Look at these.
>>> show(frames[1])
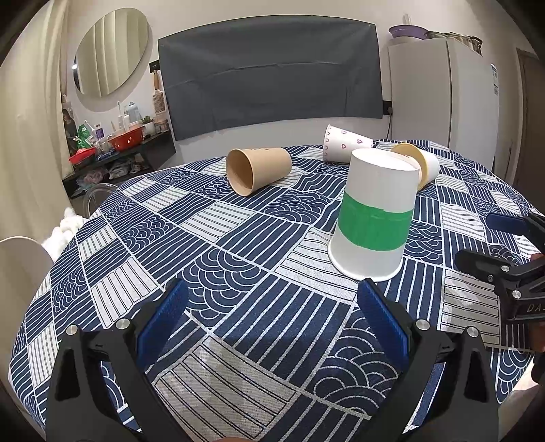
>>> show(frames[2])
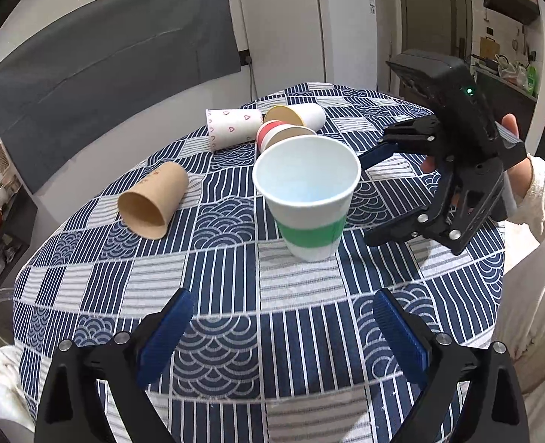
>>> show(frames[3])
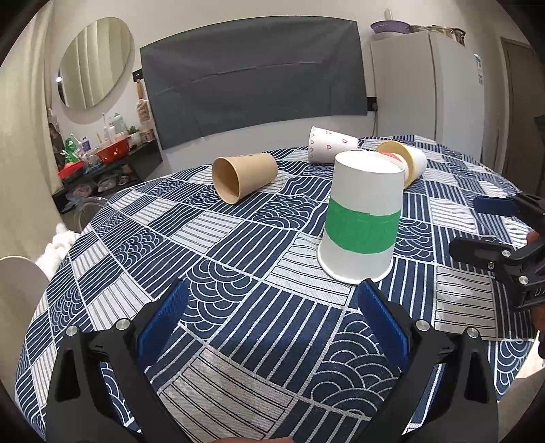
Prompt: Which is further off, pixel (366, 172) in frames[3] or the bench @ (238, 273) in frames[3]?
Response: The bench @ (238, 273) in frames[3].

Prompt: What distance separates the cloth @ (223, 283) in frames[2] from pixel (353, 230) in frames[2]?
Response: 13.7 cm.

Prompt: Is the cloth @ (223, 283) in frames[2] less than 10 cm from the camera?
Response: Nope.

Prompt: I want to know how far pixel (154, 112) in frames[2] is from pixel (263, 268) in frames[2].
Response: 95.3 cm.

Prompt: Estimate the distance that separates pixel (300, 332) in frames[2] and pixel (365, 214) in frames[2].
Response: 14.3 cm.

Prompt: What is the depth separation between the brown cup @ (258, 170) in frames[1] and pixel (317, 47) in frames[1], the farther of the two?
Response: 48.5 cm.

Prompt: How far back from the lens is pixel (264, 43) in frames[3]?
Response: 74.1 cm.

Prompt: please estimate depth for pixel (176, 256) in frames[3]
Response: 21.6 cm.

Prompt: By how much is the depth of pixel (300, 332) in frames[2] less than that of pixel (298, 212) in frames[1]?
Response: 8.7 cm.

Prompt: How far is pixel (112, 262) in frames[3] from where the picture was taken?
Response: 21.9 cm.

